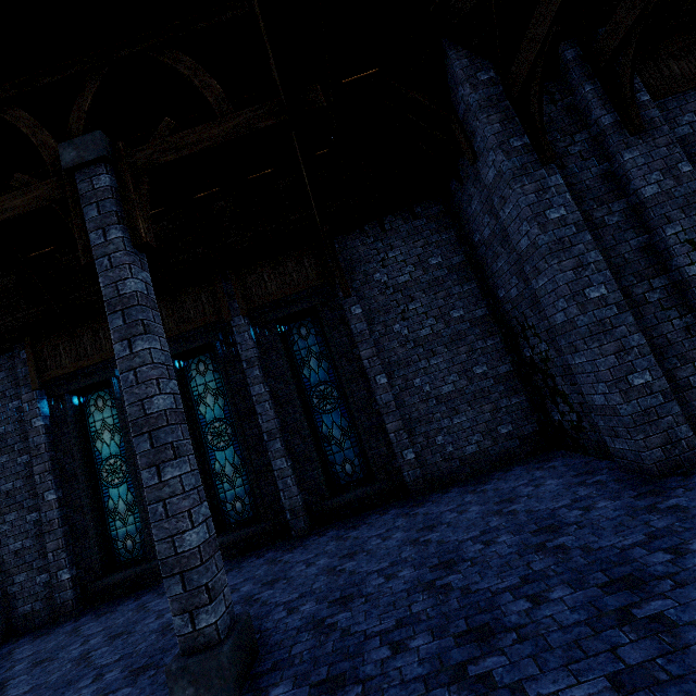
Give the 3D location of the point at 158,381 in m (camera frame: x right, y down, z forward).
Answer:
(-2.38, 0.42, 4.37)

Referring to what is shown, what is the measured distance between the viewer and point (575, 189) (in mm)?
6266

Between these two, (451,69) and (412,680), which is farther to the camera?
(451,69)

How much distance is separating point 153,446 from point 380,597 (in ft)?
11.5

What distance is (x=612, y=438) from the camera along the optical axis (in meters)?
5.78

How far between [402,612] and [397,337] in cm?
604

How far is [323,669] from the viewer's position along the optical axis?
11.9 feet

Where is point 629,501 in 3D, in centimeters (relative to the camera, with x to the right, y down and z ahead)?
(388, 212, 480)

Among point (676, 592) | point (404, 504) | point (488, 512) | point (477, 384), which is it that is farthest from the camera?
point (477, 384)

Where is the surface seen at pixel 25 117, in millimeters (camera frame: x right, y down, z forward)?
(-4984, -3555, 5379)

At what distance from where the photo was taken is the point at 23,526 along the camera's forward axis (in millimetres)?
8883

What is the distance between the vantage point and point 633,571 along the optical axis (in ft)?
11.4

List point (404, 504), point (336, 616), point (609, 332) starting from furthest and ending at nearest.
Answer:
point (404, 504)
point (609, 332)
point (336, 616)

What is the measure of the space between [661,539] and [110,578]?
36.2 ft

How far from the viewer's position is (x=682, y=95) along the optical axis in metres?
6.43

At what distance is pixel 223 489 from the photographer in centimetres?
914

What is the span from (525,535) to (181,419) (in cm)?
497

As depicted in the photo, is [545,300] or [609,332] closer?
[609,332]

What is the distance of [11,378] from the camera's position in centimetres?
958

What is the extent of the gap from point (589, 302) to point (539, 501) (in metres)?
3.37

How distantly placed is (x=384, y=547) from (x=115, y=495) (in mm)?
7555

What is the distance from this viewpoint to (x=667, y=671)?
95.1 inches

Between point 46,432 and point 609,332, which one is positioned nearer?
point 609,332
